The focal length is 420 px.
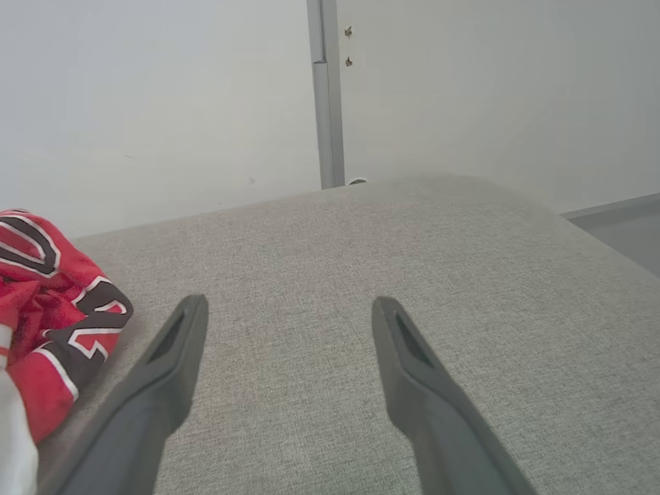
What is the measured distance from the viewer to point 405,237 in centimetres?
32.7

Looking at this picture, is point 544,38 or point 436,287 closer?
point 436,287

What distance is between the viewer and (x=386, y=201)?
38.4cm

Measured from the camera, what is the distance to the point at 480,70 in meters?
0.63

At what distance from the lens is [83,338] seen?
7.55 inches

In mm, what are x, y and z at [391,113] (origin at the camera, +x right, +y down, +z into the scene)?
(89, -197, 618)

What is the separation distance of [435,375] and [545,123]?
0.76 metres

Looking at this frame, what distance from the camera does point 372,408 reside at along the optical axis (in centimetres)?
19.8

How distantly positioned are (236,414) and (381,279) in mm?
128

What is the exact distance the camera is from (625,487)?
169mm

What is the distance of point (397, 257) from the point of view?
11.92 inches

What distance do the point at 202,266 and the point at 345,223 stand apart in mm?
122

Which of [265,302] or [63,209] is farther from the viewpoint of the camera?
[63,209]

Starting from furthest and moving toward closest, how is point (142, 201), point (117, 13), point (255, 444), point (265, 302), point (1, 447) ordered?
point (142, 201), point (117, 13), point (265, 302), point (255, 444), point (1, 447)

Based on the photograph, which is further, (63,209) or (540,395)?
(63,209)

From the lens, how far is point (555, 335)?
0.24 metres

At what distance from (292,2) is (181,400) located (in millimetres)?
514

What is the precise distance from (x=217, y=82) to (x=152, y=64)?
0.08m

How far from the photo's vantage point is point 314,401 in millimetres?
201

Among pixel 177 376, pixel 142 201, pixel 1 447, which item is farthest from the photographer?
pixel 142 201

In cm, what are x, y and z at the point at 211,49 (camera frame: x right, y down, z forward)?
(-13.9, -23.4, 47.1)

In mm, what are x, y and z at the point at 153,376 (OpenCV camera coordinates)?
(-34, 25, 77)

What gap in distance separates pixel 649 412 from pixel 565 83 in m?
0.65
